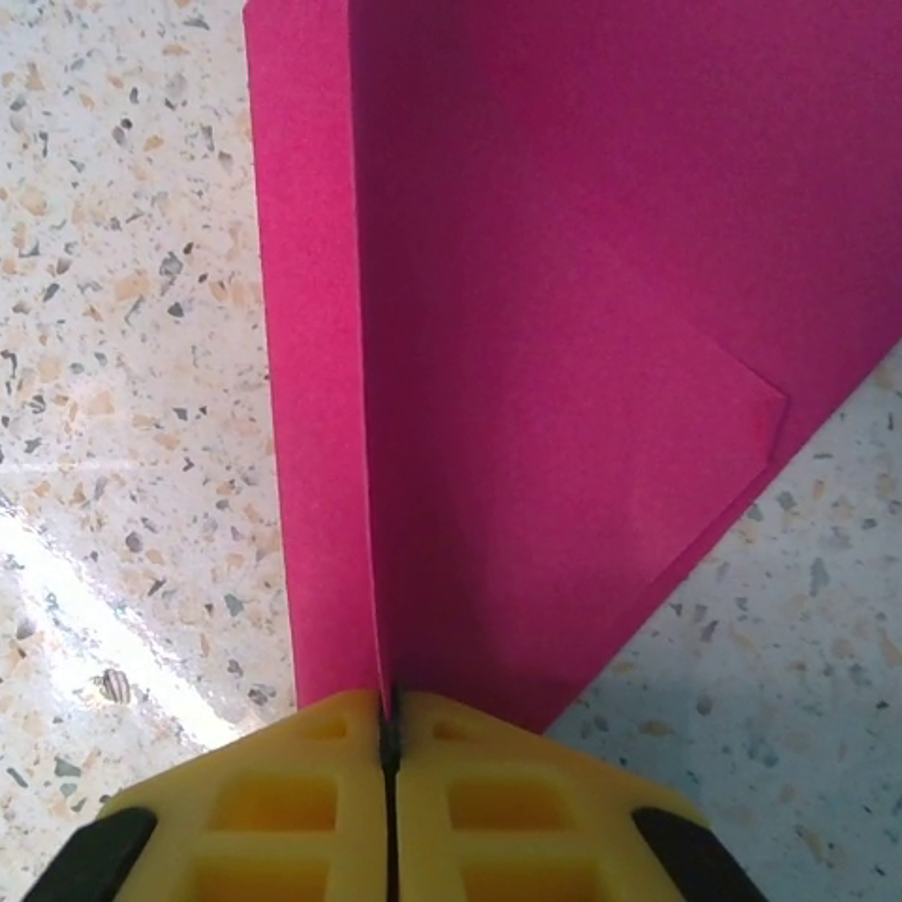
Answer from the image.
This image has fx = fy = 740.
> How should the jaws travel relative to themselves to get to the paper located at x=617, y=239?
28 millimetres right, 56 millimetres up and 26 millimetres forward.
